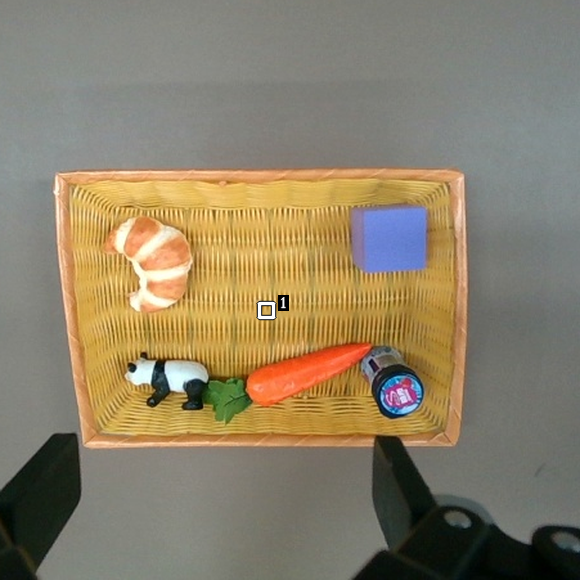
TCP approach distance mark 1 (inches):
16
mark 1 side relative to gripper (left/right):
right
